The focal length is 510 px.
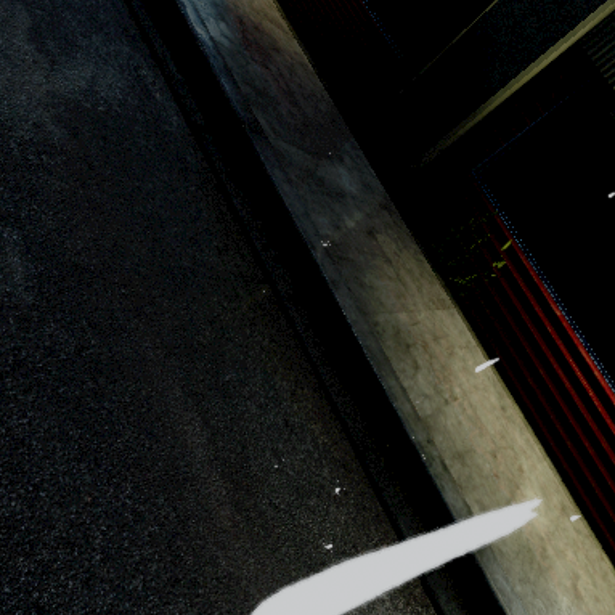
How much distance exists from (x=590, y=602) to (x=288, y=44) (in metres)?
7.53

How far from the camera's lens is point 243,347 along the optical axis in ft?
11.7

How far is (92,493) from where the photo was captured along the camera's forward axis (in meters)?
2.14

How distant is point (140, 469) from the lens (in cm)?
240

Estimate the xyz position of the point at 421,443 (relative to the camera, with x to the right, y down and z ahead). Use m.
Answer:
(0.89, 1.10, 4.08)

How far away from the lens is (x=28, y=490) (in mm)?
1946

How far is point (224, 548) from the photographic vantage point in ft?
8.21

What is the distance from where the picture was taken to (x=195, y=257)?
3721 mm

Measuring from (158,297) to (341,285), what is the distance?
185cm

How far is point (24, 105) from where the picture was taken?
3.27 metres

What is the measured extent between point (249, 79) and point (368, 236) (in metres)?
2.07

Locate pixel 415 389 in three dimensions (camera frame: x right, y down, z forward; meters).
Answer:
(0.93, 0.75, 4.60)

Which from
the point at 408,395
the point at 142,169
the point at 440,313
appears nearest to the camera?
the point at 142,169

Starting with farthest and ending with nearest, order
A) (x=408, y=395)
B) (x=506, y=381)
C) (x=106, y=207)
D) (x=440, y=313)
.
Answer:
(x=506, y=381) → (x=440, y=313) → (x=408, y=395) → (x=106, y=207)

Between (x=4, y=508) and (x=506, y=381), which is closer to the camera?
(x=4, y=508)

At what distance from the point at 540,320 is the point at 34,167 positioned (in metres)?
5.93

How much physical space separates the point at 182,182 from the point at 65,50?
1.26 metres

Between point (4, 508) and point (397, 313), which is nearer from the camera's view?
point (4, 508)

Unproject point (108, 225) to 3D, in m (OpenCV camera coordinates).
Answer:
(-1.27, -0.50, 3.23)

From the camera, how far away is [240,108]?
5.04 m

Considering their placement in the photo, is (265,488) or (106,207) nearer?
(265,488)

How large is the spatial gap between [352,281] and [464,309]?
2.95 m

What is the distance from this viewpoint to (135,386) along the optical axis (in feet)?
8.76
